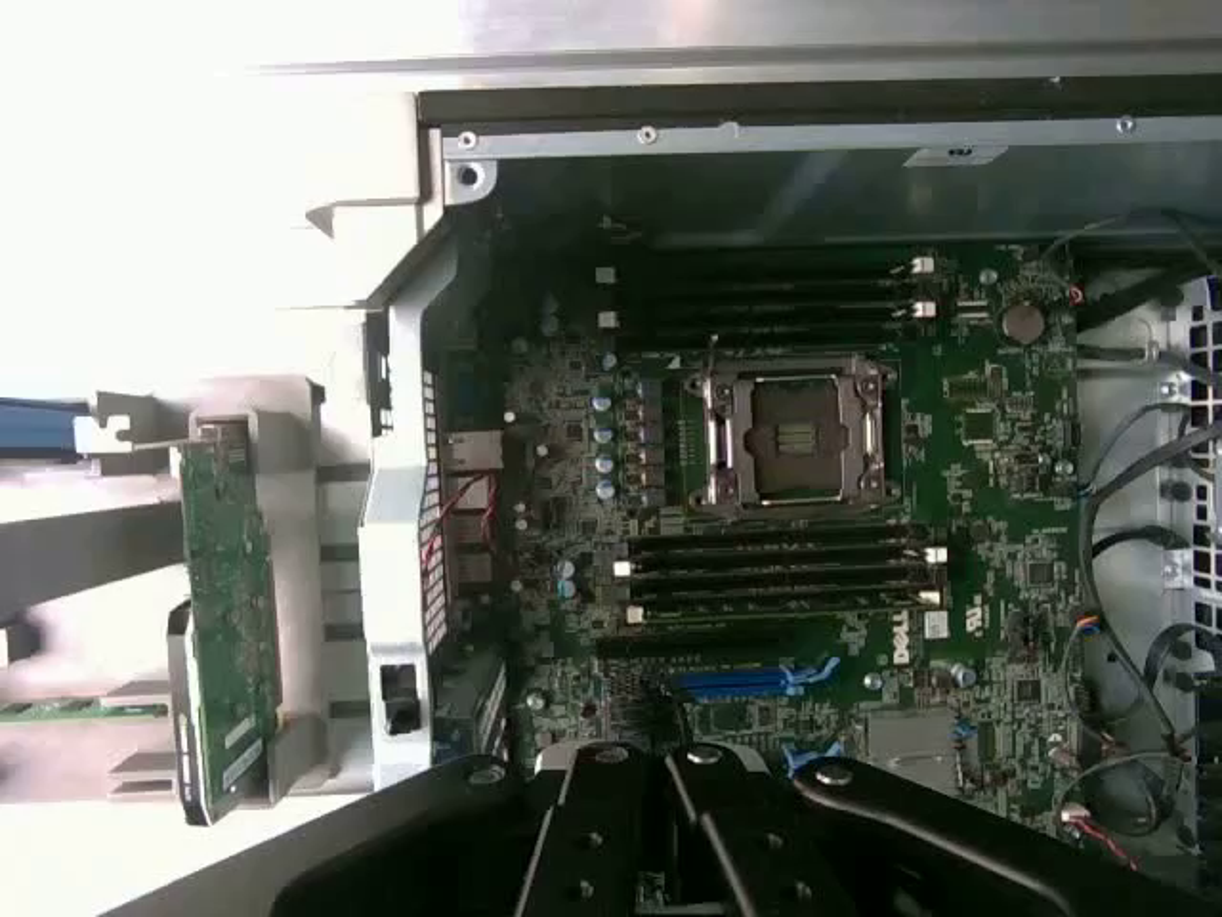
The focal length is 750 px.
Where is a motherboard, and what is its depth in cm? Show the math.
Pixel: (778, 520)
Edges: (459, 538), (1072, 538)
Size in the image = 1072 − 459 = 613 px
Physical size ≈ 29.9 cm
Depth = focal length × physical size / size in the image = 750 × 29.9 / 613 = 36.6 cm
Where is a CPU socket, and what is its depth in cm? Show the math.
Pixel: (795, 425)
Edges: (707, 433), (881, 433)
Size in the image = 881 − 707 = 174 px
Physical size ≈ 8.3 cm
Depth = focal length × physical size / size in the image = 750 × 8.3 / 174 = 35.8 cm
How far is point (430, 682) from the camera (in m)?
0.214
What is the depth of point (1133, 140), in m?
0.214
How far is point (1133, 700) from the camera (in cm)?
37.6
